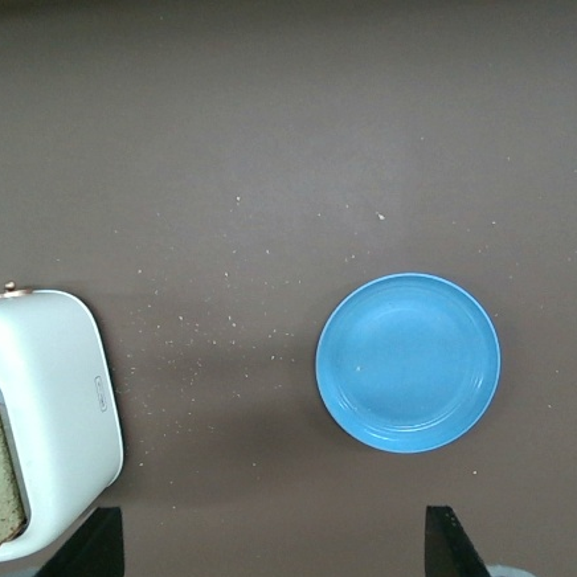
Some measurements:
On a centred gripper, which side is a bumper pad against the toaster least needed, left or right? right
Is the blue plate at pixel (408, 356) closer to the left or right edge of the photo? right
